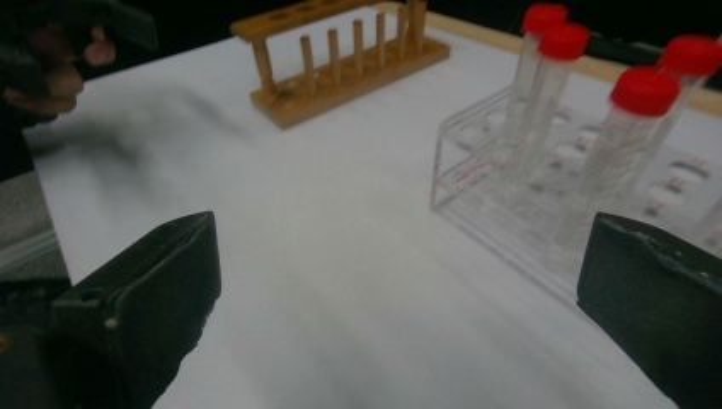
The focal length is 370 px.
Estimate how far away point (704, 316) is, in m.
0.06
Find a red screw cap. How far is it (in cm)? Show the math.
Position in the image: (646, 91)
Edges: (635, 112), (656, 69)
Size in the image = √((656 - 635)² + (112 - 69)²) = 48 px
True size ≈ 1.9 cm
Distance from the camera = focal length · true size / size in the image = 370 · 1.9 / 48 = 14.6 cm
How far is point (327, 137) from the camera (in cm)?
35.1
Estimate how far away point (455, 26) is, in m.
0.59
